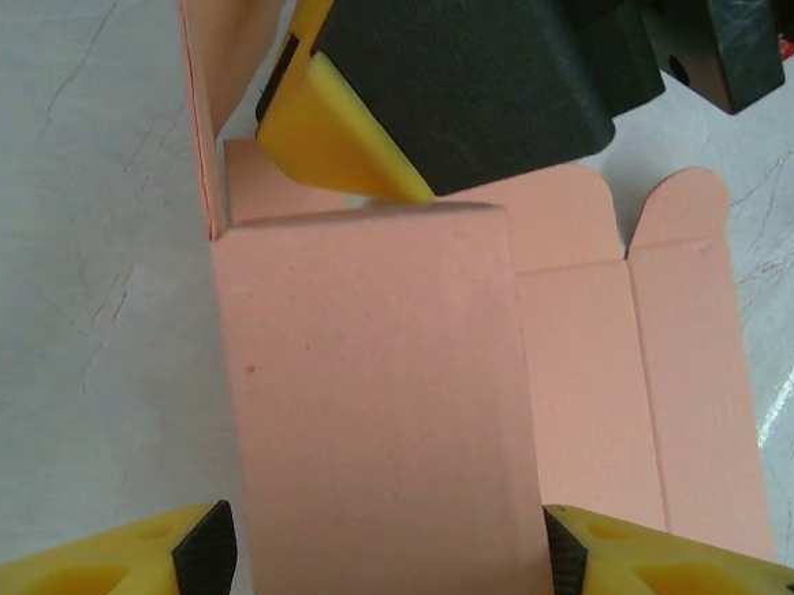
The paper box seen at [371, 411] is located 3 cm from the end effector's fingertips.
